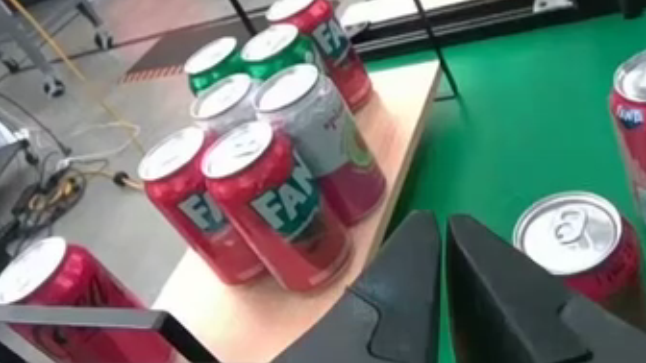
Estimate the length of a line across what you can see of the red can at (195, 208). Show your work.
Actual size ≈ 12.1 cm
Edges: (166, 140), (228, 283)
Apparent size = √((228 - 166)² + (283 - 140)²) = 156 px
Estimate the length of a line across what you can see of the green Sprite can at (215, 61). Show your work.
Actual size ≈ 5.2 cm
Edges: (187, 75), (237, 52)
Apparent size = √((237 - 187)² + (75 - 52)²) = 55 px
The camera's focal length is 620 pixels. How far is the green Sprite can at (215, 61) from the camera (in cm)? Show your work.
Distance from the camera = focal length · actual size / apparent size = 620 · 5.2 / 55 = 58.6 cm
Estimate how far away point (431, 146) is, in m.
0.62
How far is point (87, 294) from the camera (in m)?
0.41
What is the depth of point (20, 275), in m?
0.41
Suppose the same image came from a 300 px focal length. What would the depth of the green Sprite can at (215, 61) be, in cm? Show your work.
Distance from the camera = focal length · actual size / apparent size = 300 · 5.2 / 55 = 28.4 cm
